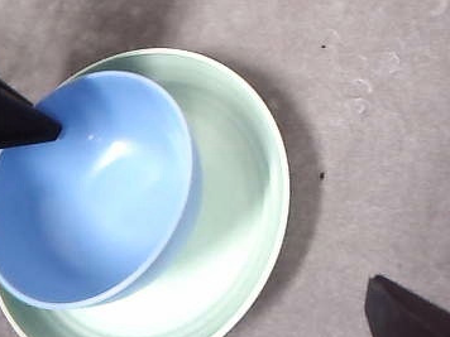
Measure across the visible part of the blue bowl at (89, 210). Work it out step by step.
Actual span ≈ 13.4 cm
Edge pixels: (13, 294), (171, 97)
Span in pixels = √((171 - 13)² + (294 - 97)²) = 253 px
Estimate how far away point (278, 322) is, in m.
0.302
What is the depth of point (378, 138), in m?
0.313
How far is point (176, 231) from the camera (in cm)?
28.0
